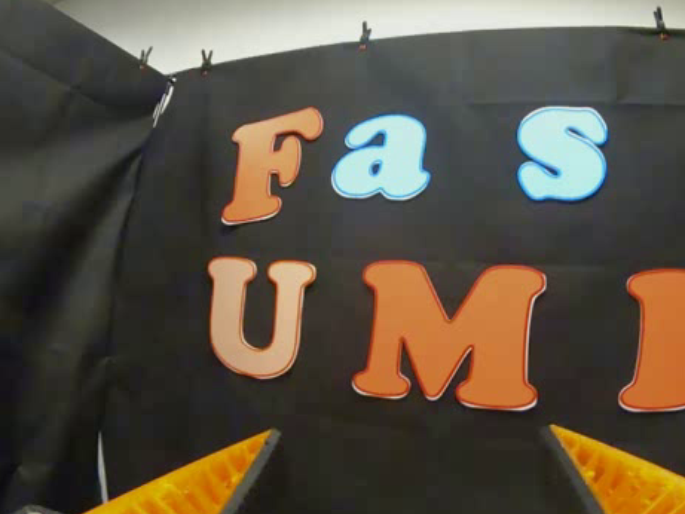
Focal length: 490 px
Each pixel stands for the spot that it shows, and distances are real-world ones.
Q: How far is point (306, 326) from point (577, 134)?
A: approximately 762 millimetres
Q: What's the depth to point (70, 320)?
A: approximately 1141 millimetres
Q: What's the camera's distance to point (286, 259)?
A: approximately 1139 millimetres
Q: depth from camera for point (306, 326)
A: approximately 1056 millimetres
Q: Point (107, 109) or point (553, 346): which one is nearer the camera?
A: point (553, 346)
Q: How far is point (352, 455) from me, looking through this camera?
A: approximately 918 millimetres
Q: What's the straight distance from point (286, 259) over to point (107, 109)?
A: approximately 900 millimetres
